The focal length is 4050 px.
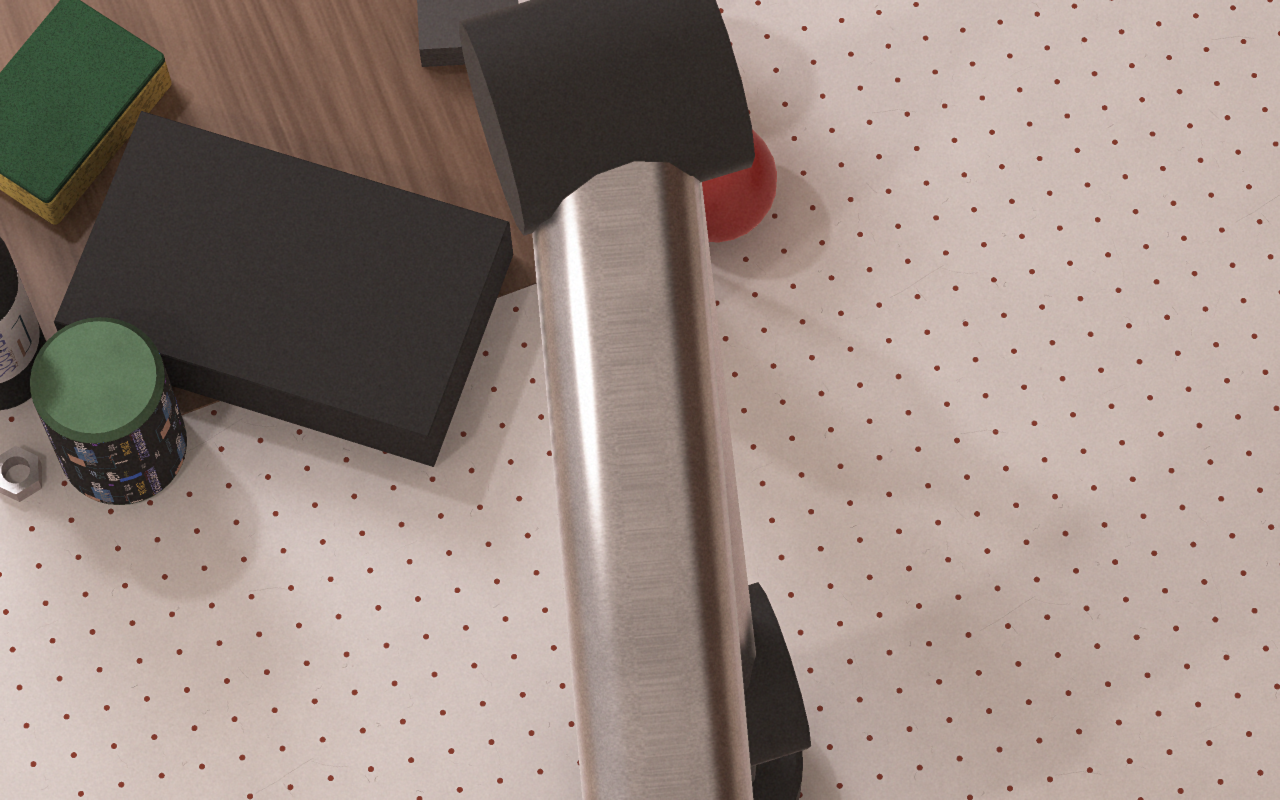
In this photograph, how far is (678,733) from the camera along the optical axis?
5.366 feet

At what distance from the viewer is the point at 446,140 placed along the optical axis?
2.39 meters

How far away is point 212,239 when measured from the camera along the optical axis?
231.1 centimetres

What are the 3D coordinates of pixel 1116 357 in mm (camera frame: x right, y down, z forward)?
(275, -24, 2332)

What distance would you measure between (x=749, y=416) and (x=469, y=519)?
171 millimetres

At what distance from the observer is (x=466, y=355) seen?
230.6cm

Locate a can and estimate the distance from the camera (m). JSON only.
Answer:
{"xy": [109, 410], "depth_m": 2.210}

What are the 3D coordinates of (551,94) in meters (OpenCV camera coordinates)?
(-0.035, -0.122, 1.614)

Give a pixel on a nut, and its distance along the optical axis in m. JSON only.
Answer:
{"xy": [26, 485], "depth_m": 2.301}

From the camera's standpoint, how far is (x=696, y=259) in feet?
5.41

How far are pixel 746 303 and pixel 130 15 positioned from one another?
41.1cm

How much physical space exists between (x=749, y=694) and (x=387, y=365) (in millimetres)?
343

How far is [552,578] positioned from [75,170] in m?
0.37

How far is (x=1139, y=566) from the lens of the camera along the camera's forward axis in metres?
2.29

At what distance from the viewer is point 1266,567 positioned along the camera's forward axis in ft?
7.50

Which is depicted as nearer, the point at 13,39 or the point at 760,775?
the point at 760,775

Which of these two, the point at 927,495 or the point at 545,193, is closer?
the point at 545,193

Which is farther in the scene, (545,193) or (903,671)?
(903,671)

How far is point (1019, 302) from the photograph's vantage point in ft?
7.70
